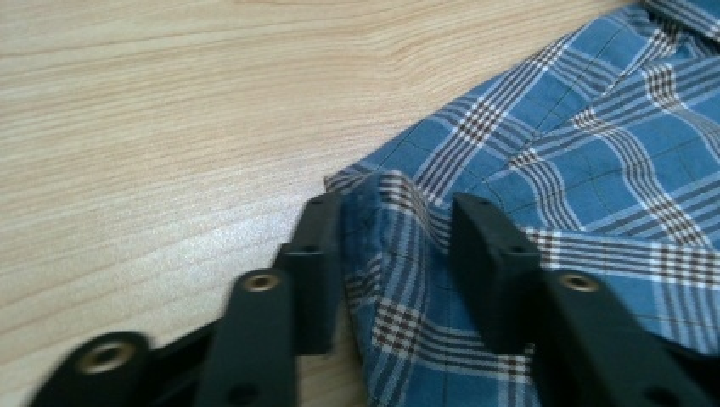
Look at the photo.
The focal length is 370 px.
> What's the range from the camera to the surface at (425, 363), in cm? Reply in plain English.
The z-distance from the camera to the surface at (425, 363) is 8.2 centimetres.
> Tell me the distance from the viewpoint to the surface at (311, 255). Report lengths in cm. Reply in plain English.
Seen from the camera, the surface at (311, 255) lies at a depth of 7.1 centimetres.
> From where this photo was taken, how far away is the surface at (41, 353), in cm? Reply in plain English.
The camera is separated from the surface at (41, 353) by 9.8 centimetres.
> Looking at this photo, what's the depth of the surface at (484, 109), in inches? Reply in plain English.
The depth of the surface at (484, 109) is 5.2 inches.
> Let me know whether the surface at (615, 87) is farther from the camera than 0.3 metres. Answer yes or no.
no
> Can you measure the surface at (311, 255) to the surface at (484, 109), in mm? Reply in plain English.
The surface at (484, 109) lies at a distance from the surface at (311, 255) of about 94 millimetres.
